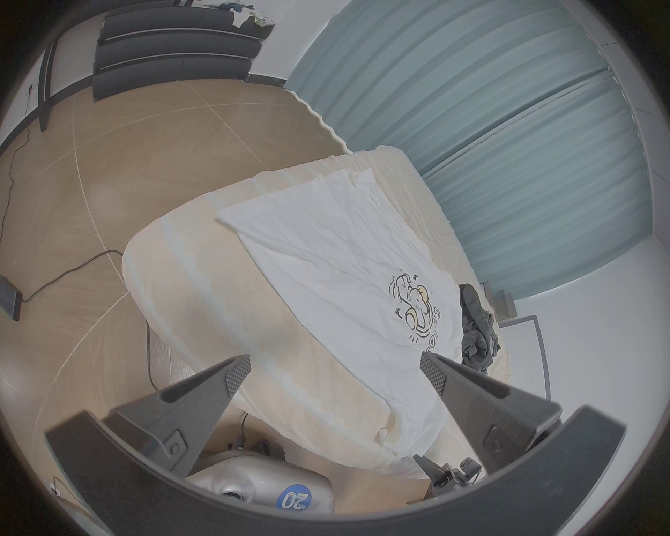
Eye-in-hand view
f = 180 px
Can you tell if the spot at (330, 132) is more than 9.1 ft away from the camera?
Nope.
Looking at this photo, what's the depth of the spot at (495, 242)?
Around 4 ft.
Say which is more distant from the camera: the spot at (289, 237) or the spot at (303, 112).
The spot at (303, 112) is more distant.
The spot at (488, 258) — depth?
5 ft.
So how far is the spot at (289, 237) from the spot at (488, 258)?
About 7 ft.
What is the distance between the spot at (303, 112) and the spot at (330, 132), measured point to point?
1 ft or so.
